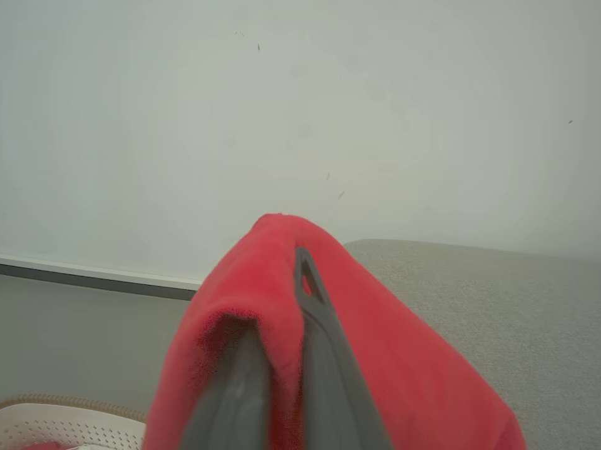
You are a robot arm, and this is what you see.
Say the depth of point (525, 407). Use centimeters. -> 24.3 cm
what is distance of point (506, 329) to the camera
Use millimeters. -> 322 mm
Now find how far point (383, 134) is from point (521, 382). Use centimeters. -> 42.4 cm
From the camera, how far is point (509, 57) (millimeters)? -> 482 mm
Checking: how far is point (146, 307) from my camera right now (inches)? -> 29.7 in
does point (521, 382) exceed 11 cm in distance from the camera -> yes
